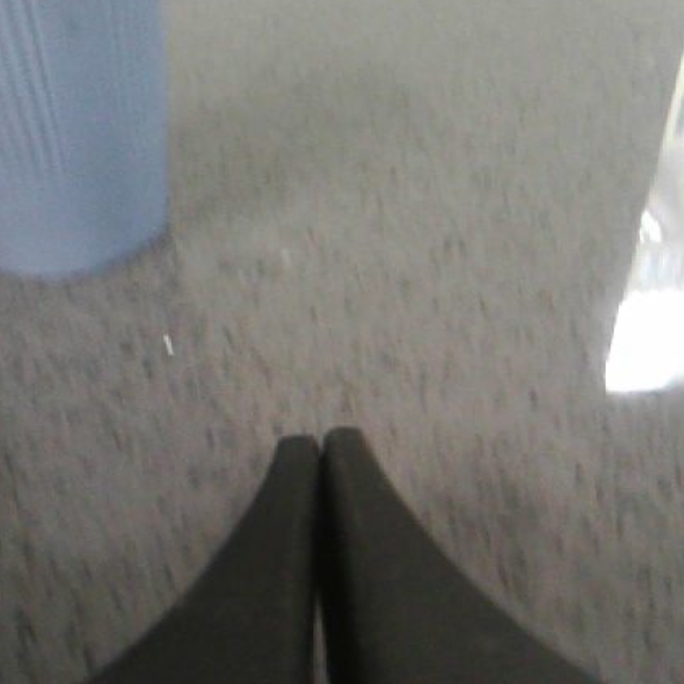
[request] gripper to the pale blue ribbed cup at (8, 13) move?? left right up down fwd back
Report lengths in meters.
[reply] Seen from the gripper's frame, the fingertips reach the pale blue ribbed cup by moving 0.07 m left, 0.06 m up and 0.09 m forward.
